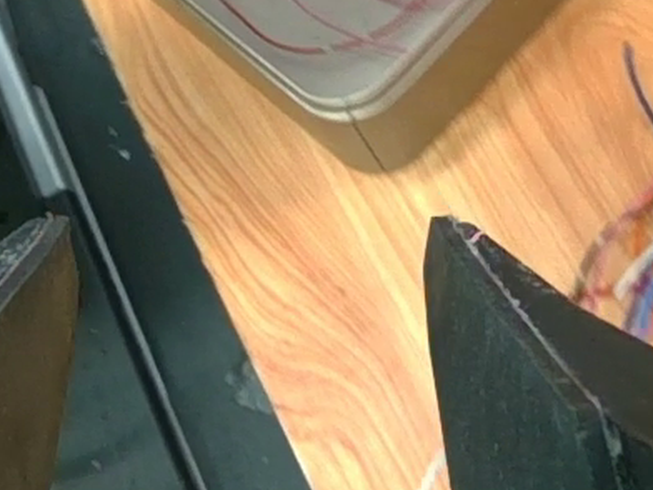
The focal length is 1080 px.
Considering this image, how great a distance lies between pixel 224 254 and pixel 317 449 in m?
0.079

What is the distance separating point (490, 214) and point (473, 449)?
0.265 m

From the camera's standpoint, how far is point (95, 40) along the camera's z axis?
0.457 metres

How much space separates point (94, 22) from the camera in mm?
448

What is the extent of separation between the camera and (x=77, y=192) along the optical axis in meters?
0.433

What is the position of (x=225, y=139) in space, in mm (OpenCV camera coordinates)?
(-40, -42, 414)

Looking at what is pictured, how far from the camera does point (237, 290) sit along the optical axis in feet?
1.296

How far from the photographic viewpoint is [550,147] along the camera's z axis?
14.91 inches

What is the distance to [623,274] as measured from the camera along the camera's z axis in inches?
14.15

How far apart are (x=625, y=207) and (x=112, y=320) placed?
188 mm

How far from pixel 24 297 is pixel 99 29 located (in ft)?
1.141

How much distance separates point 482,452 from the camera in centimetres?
11.4

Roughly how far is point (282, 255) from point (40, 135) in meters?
0.123

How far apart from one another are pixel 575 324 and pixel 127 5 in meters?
0.373

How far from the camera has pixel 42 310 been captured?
0.422 feet

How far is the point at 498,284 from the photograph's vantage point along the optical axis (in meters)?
0.116

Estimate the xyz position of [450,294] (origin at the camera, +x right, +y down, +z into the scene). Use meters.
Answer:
(0.014, 0.005, 0.129)

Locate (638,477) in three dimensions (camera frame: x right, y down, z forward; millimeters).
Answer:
(19, 14, 70)
